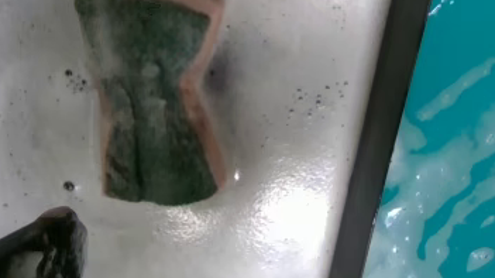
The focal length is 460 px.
the pinched green-and-orange sponge fingertip range	103 millimeters.
